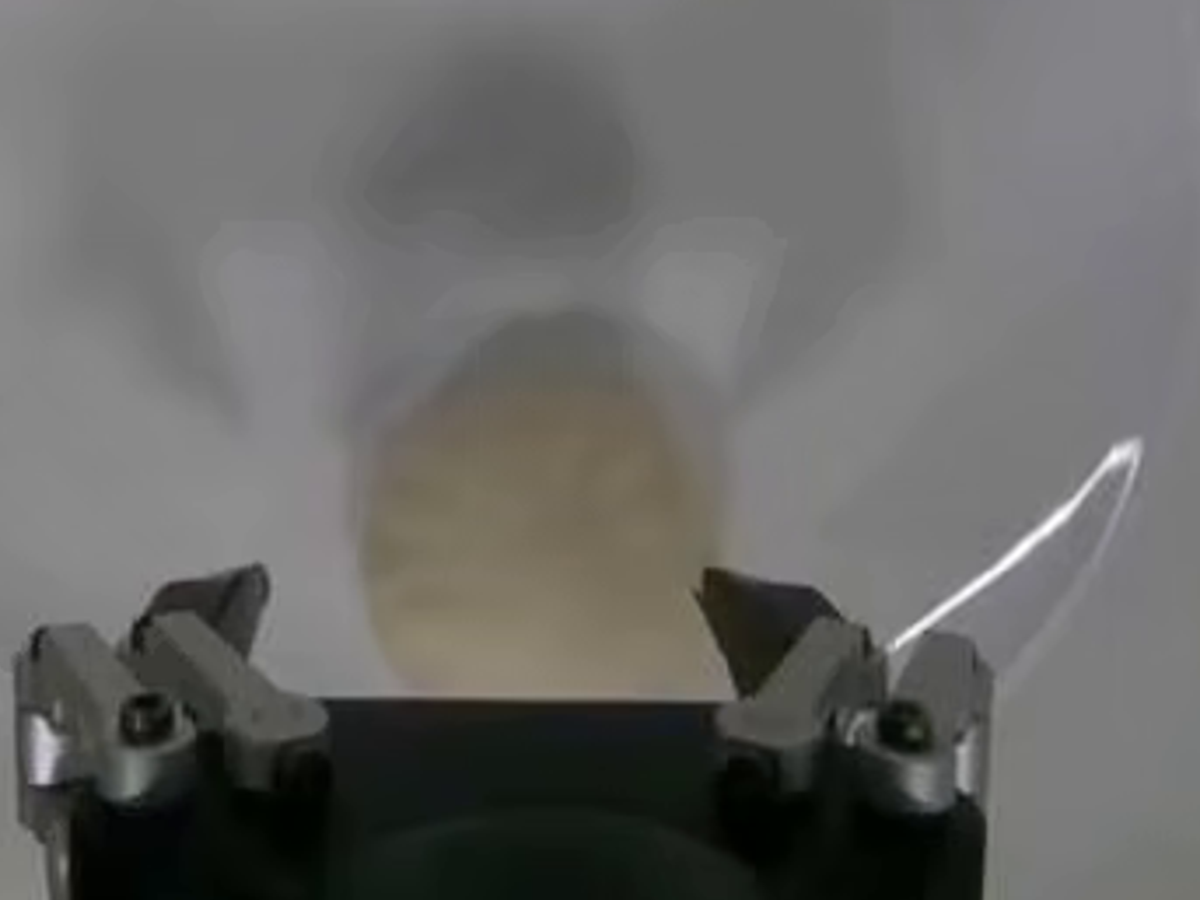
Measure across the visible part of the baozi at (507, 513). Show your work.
Actual size ≈ 8.3 cm
Edges: (362, 513), (711, 513)
Size in the image = 711 - 362 = 349 px
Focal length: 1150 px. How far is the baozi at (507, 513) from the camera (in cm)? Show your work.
Depth = focal length * actual size / size in the image = 1150 * 8.3 / 349 = 27.3 cm
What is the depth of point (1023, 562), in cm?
27.6
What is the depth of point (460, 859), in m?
0.129
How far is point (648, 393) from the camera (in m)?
0.273
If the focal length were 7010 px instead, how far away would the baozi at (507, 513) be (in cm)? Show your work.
Depth = focal length * actual size / size in the image = 7010 * 8.3 / 349 = 166.7 cm
